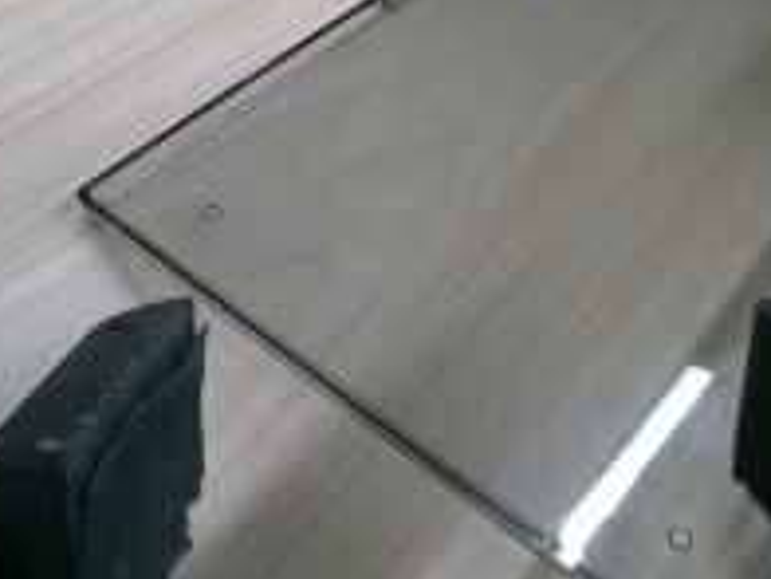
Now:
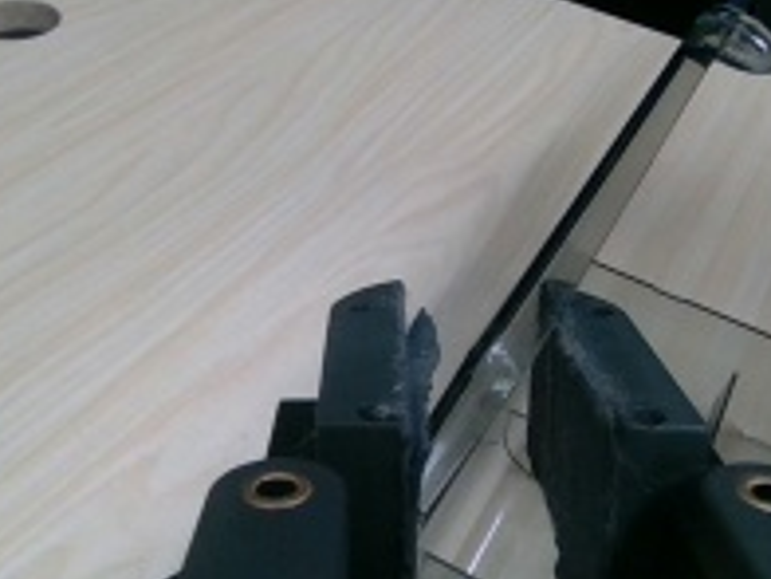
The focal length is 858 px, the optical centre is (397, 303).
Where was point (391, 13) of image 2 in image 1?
out of view
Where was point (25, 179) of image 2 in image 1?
out of view
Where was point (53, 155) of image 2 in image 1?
out of view
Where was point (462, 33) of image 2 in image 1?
out of view
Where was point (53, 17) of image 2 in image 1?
out of view
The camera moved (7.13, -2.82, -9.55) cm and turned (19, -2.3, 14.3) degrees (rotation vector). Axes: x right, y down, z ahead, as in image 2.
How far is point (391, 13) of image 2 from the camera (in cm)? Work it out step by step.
In image 1: out of view, so can't triangulate
Estimated depth: about 51.5 cm
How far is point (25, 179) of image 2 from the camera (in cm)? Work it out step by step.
In image 1: out of view, so can't triangulate
Estimated depth: about 36.6 cm
